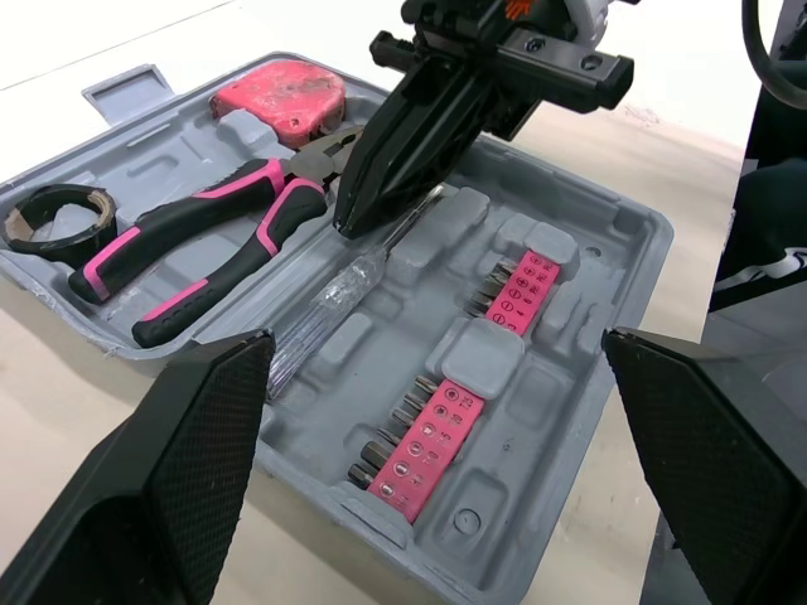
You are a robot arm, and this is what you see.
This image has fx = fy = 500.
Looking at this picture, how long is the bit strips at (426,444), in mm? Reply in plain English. The physical length of the bit strips at (426,444) comes to roughly 46 mm.
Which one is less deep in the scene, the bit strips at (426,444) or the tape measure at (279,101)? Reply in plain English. Between the bit strips at (426,444) and the tape measure at (279,101), the one more in the foreground is the bit strips.
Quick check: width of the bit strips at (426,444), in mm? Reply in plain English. Width-wise, the bit strips at (426,444) comes in at 23 mm.
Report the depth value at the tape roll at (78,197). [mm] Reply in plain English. By my estimate, the tape roll at (78,197) is 216 mm from the camera.
